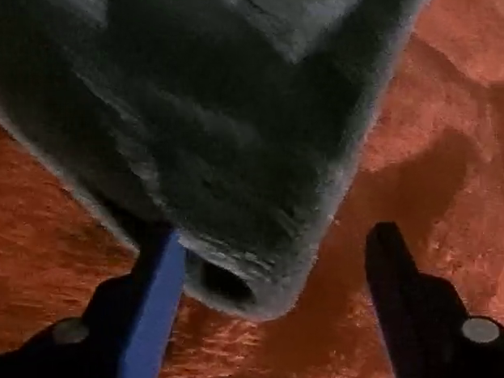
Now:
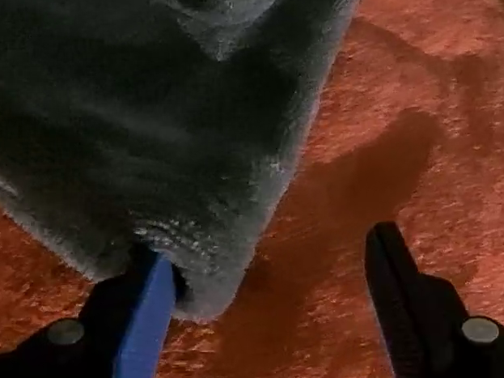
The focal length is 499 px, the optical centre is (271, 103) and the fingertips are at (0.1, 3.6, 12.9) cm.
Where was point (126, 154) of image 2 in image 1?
[196, 146]
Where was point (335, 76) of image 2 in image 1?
[390, 89]
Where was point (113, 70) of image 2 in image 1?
[190, 60]
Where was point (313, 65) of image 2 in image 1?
[375, 76]
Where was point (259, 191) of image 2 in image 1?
[323, 199]
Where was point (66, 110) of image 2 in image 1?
[141, 95]
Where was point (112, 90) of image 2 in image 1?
[187, 80]
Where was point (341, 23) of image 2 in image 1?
[403, 38]
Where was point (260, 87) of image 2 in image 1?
[327, 93]
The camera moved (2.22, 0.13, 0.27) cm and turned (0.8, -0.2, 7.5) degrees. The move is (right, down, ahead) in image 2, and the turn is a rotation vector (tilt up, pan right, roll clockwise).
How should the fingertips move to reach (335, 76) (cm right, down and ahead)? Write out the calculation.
In image 1: (390, 89)
Lens distortion: small
Without the rotation = (390, 89) rotated by (-0.8, 0.2, -7.5) degrees = (389, 80)
Parallax in x = 389 - 335 = 54 px
Pixels from centre = 389 - 271 = 118 px
Depth = (focal length × move right - pixels from centre × move ahead) / parallax = (499 × 2.22 - 118 × 0.27) / 54 = (1107.78 - 31.86) / 54 = 1075.92 / 54 = 19.9 cm
Right of the camera = (x - centre x) × depth / focal length = (335 - 271) × 19.9 / 499 = 2.6 cm
Down from the camera = (y - centre y) × depth / focal length = (76 - 103) × 19.9 / 499 = -1.1 cm
Offset = (right, down, depth) - fingertips = (2.6, -1.1, 19.9) - (0.1, 3.6, 12.9) = (2.5, -4.7, 7.0) cm
Is that point where the fingertips would close? no
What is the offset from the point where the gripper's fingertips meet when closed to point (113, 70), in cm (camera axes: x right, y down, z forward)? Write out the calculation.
In image 1: (190, 60)
Lens distortion: small
Without the rotation = (190, 60) rotated by (-0.8, 0.2, -7.5) degrees = (187, 78)
Parallax in x = 187 - 113 = 74 px
Pixels from centre = 187 - 271 = -84 px
Depth = (focal length × move right - pixels from centre × move ahead) / parallax = (499 × 2.22 - (-84) × 0.27) / 74 = (1107.78 - (-22.68)) / 74 = 1130.46 / 74 = 15.3 cm
Right of the camera ≈ -5.0 cm
Down from the camera ≈ -1.0 cm
Offset = (right, down, depth) - fingertips = (-5.0, -1.0, 15.3) - (0.1, 3.6, 12.9) = (-5.1, -4.6, 2.4) cm
Is that point where the fingertips would close? no
